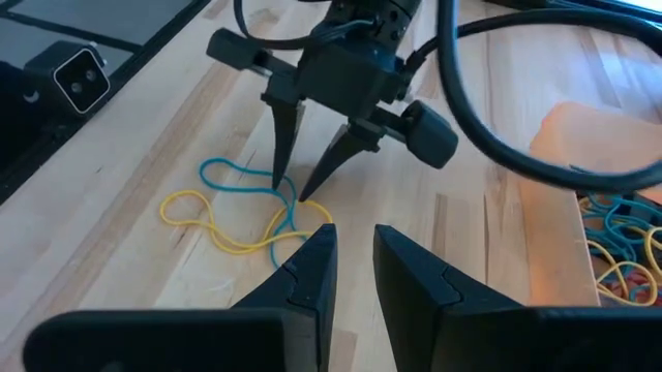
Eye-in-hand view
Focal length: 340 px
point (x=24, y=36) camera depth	155.6 centimetres
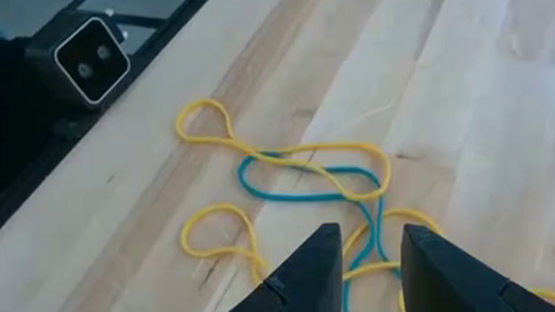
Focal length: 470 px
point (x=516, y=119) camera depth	24.4 centimetres
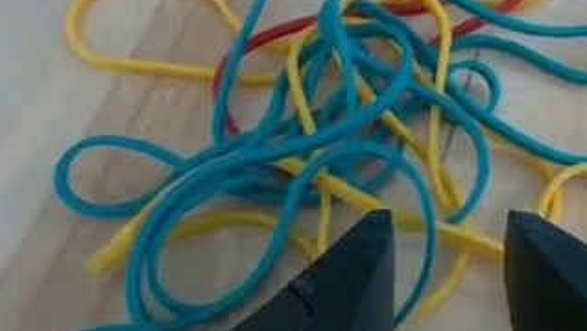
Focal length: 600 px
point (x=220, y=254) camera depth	13.1 centimetres
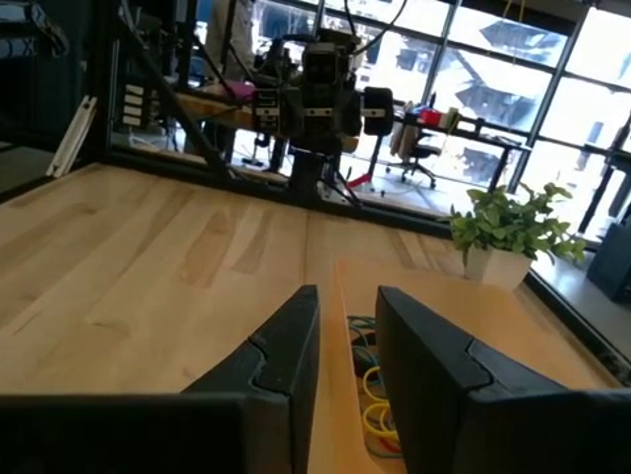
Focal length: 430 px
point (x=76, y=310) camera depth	36.1 centimetres
